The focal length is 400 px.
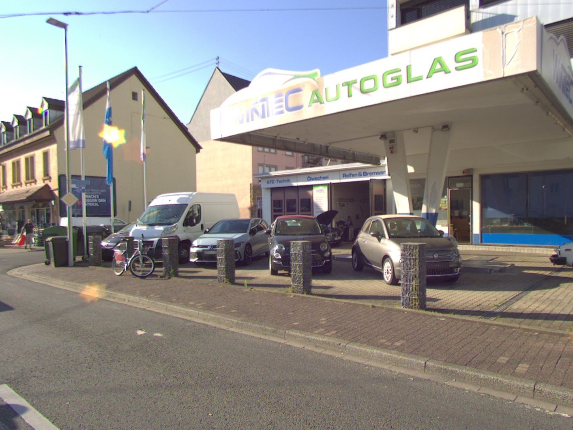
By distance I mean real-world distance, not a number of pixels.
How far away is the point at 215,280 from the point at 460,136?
29.6ft

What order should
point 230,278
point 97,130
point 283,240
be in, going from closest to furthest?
point 230,278 → point 283,240 → point 97,130

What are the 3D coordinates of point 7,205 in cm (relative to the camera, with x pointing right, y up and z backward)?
(-2302, 77, -3456)

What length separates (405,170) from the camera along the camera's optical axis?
12.1 metres

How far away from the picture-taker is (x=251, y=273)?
10860mm

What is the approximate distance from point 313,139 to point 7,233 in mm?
28782

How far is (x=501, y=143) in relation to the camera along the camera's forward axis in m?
14.7

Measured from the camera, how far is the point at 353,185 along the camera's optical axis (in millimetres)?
24470

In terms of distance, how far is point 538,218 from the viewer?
1467cm

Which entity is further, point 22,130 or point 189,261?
point 22,130

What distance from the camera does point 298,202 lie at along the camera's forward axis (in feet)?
77.5

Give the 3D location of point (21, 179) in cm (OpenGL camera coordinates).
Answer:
(-2106, 275, -3327)

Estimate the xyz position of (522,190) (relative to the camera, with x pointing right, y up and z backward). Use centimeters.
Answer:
(903, 93, -1510)

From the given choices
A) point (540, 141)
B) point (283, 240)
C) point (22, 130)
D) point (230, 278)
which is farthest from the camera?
point (22, 130)

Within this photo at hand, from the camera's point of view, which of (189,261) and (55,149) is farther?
(55,149)

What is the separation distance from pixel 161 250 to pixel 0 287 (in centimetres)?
425

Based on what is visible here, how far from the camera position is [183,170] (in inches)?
1401

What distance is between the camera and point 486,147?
15.2 m

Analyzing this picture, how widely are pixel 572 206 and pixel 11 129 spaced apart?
41.5m

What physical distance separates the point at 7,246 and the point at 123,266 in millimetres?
24571

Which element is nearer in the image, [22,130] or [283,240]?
[283,240]

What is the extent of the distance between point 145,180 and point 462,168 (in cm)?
2460

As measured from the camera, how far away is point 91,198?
97.4 feet
